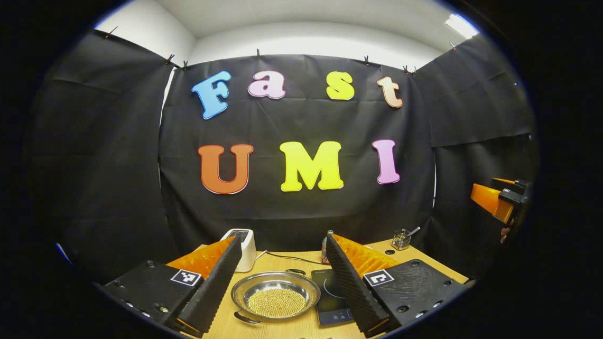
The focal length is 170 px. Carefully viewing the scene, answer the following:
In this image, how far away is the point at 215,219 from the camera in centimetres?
78.3

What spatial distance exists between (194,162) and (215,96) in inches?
18.31

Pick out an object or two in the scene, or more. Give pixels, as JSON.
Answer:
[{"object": "wooden tabletop", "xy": [269, 333]}]

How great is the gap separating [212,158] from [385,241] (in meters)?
1.054

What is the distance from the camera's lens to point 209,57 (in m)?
0.992

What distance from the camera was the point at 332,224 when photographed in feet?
2.876

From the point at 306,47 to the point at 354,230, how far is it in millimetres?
1551

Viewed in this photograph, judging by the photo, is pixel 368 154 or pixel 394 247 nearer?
pixel 394 247

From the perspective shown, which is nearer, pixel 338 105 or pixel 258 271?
pixel 258 271

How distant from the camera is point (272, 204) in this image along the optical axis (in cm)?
84.5

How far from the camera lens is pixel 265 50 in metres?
1.012

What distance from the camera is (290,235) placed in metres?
0.841

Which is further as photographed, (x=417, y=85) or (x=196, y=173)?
(x=417, y=85)

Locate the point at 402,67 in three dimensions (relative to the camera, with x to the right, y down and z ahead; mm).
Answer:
(843, -914, 942)

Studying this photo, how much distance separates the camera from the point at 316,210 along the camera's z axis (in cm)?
87.1

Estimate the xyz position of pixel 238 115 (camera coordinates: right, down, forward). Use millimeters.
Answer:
(-346, -339, 848)

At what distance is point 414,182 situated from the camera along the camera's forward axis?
86.2cm

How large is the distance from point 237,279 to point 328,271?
0.351 m
